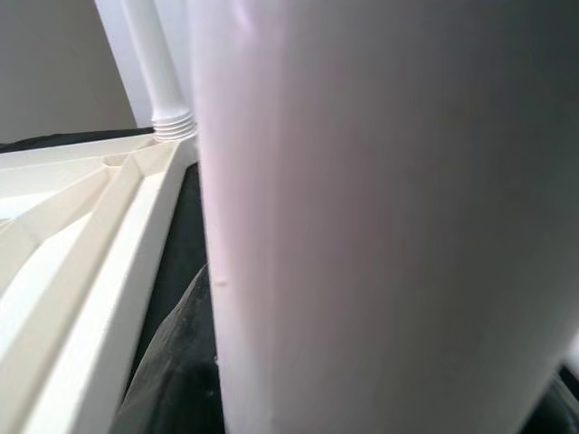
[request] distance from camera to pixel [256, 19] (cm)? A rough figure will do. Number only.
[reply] 6
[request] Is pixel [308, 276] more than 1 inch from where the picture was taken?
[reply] Yes
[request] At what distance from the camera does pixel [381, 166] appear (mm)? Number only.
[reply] 57
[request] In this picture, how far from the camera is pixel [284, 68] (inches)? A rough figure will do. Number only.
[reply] 2
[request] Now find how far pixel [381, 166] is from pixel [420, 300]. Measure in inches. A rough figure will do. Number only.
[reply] 1
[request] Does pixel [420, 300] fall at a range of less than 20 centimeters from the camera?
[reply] Yes
